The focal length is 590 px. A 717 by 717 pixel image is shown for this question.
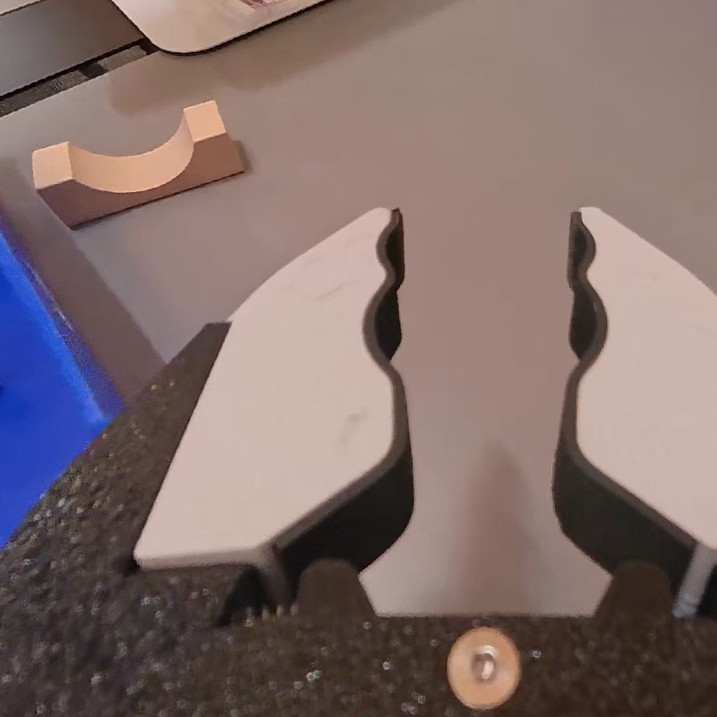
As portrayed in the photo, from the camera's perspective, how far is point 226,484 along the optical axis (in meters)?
0.076

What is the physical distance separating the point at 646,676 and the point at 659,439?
0.029 meters

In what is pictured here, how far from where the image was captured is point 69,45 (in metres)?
0.421

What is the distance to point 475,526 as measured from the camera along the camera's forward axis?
230 mm

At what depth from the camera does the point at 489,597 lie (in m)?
0.218

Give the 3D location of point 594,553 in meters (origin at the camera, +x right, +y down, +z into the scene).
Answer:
(0.031, 0.025, 0.075)

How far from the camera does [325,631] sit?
5.8 cm

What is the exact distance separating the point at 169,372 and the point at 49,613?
32mm

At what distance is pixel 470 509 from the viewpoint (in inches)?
9.17

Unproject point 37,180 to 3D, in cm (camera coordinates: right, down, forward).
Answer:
(-14.8, -8.9, 31.5)

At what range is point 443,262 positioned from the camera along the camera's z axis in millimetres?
287

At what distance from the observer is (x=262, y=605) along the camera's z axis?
2.87 inches

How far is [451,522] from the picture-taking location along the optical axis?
0.232 metres

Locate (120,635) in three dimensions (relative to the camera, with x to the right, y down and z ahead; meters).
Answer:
(-0.020, 0.025, 0.066)
